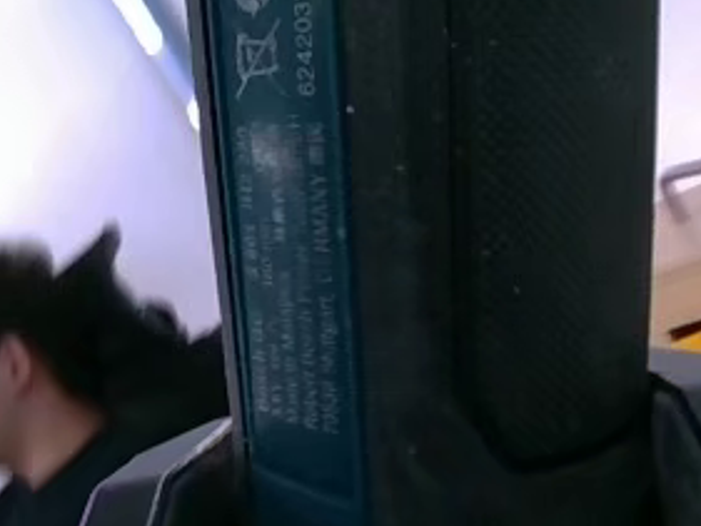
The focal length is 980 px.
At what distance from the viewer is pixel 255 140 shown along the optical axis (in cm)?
7.2

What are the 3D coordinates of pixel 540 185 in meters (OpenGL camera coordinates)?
(0.014, 0.005, -0.071)

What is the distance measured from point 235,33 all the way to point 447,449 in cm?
3.4

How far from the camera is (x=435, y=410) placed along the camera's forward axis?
0.072 metres

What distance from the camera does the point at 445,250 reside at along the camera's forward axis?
70 millimetres

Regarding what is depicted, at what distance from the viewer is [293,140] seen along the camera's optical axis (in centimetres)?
7.0

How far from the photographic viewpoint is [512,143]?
6.9 cm

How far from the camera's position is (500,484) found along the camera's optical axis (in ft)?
0.243

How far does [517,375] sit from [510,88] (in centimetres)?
2.1

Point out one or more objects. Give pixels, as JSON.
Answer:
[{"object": "person", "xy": [31, 427]}]

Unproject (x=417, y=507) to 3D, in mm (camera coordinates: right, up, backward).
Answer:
(5, -19, -74)

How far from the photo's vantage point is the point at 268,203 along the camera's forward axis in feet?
0.239

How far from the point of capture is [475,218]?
0.070 metres
